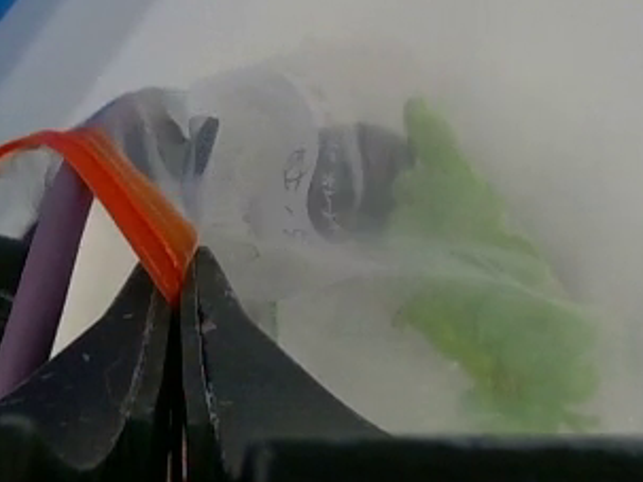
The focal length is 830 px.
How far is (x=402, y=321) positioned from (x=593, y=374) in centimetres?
9.0

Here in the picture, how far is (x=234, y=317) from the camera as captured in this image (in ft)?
0.363

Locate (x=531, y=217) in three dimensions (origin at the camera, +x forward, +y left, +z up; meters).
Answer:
(0.425, -0.101, 0.012)

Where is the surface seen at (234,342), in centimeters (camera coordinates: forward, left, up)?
(10.2, 1.1, -1.2)

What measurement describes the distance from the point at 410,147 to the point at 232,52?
0.398ft

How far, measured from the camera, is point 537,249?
16.50 inches

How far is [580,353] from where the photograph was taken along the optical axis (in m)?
0.386

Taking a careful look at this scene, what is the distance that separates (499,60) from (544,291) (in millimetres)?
130

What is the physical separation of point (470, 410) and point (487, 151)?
13.6cm

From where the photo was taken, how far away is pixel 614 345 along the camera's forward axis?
40.3 cm

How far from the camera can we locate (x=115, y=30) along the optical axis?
49.3cm

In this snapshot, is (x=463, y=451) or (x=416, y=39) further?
(x=416, y=39)

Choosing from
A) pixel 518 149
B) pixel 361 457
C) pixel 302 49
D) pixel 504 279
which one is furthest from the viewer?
pixel 302 49

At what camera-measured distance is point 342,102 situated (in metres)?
0.455

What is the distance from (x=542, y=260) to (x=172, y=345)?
0.337 metres

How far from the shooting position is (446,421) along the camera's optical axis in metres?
0.370

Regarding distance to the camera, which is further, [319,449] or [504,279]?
[504,279]

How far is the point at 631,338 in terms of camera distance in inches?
15.87

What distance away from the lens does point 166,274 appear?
0.126 metres

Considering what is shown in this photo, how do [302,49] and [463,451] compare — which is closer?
[463,451]

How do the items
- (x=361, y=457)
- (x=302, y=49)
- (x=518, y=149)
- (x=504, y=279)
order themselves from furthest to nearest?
(x=302, y=49) > (x=518, y=149) > (x=504, y=279) > (x=361, y=457)

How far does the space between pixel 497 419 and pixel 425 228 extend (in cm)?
9.3

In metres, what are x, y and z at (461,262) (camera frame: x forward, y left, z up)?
(0.392, -0.062, -0.009)
